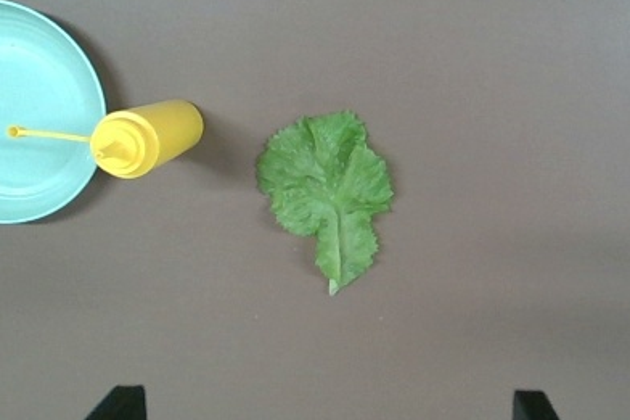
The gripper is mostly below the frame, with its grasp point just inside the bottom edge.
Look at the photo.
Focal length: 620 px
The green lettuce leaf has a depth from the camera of 0.57 m.
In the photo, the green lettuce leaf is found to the left of the gripper.
